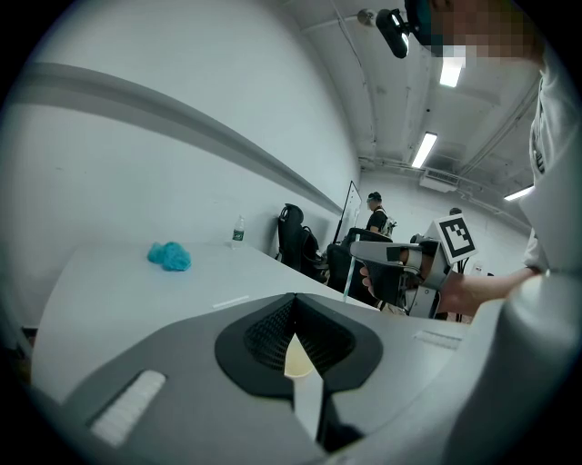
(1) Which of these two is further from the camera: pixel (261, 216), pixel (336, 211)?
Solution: pixel (336, 211)
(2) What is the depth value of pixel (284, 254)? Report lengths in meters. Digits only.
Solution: 1.36
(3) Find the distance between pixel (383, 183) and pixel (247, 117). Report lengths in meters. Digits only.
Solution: 4.33
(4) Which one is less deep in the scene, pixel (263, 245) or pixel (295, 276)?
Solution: pixel (295, 276)
